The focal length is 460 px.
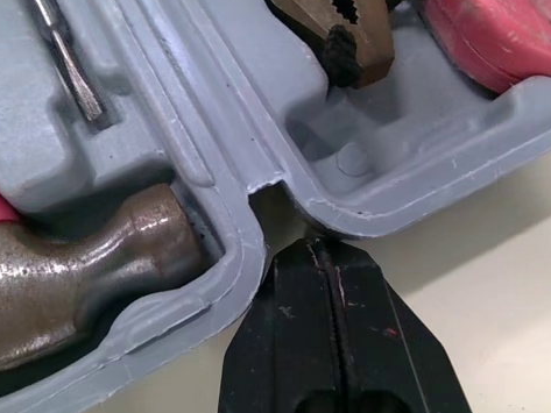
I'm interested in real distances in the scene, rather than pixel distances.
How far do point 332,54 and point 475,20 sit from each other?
0.101 ft

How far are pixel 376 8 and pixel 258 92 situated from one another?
33 mm

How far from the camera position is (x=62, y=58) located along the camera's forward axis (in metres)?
0.096

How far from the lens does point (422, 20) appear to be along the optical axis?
0.113 meters

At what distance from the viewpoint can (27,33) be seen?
0.098m

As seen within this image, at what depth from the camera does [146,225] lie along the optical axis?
8.3 cm

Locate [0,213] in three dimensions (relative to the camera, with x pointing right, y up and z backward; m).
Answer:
(-0.053, -0.001, -0.087)

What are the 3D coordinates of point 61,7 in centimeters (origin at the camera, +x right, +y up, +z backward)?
(-4.6, 4.3, -9.9)

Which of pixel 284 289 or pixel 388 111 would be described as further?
pixel 388 111

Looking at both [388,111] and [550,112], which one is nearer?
[550,112]

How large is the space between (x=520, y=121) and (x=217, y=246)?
0.063 m

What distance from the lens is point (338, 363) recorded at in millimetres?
61

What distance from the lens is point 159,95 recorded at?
0.089 m

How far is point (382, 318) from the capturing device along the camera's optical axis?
0.222 feet

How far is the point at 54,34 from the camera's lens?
0.097 metres

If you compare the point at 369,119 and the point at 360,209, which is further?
the point at 369,119

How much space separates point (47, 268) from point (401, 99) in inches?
3.35

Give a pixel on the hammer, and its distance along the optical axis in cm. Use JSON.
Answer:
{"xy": [41, 287], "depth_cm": 7.9}
